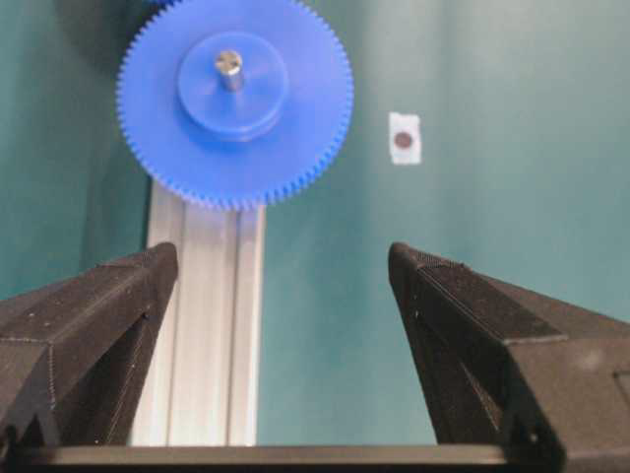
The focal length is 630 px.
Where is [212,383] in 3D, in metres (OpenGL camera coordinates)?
(-0.048, -0.080, -0.330)

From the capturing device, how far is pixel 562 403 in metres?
0.09

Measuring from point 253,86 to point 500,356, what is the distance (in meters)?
0.24

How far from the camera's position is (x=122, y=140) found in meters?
0.37

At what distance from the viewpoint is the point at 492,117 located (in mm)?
367

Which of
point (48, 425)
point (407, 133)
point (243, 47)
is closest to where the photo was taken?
point (48, 425)

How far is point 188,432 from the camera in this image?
1.063 ft

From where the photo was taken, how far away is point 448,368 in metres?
0.13

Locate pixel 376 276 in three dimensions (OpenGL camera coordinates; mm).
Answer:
(40, -24, -344)

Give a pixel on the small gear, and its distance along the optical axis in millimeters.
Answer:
(234,99), 305 millimeters

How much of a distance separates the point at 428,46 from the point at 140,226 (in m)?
0.20

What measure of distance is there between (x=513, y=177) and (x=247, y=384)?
188 mm

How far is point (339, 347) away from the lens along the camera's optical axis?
335 mm

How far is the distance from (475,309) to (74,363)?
6.9 centimetres

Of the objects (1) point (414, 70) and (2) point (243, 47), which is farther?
(1) point (414, 70)

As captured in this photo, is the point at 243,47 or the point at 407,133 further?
the point at 407,133

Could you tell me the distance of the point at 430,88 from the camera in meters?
0.37

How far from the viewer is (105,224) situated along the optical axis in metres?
0.35
